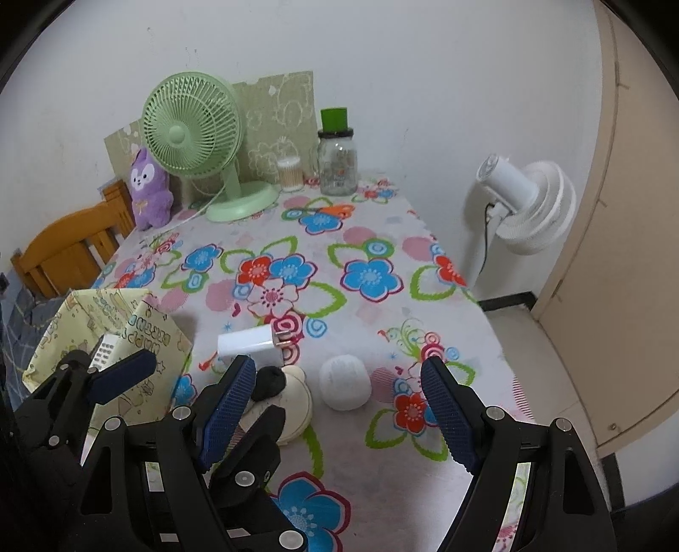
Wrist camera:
From the viewpoint of this photo, the spot at <417, 439> is 0.189 m away.
Looking through the camera, the spot at <483, 443> is about 0.061 m away.
In the real scene, the spot at <270, 172> and the spot at <437, 294> are separated by 0.513 m, point to point.
Behind the spot at <373, 349>, at a greater camera distance, sits the spot at <304, 127>, by 0.269 m.
Measured from the camera, the farther of the spot at <256, 187> and the spot at <437, 294> is the spot at <256, 187>.
